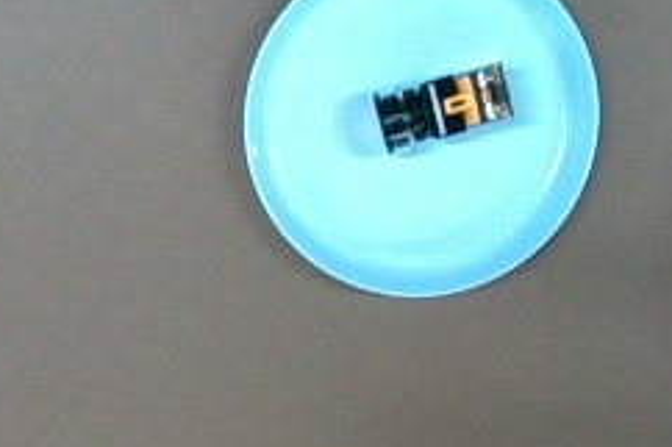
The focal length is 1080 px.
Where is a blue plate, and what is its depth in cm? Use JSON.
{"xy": [437, 220], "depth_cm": 58.7}
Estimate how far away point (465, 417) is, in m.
0.616
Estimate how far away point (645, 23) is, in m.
0.566
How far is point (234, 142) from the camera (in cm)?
59.4
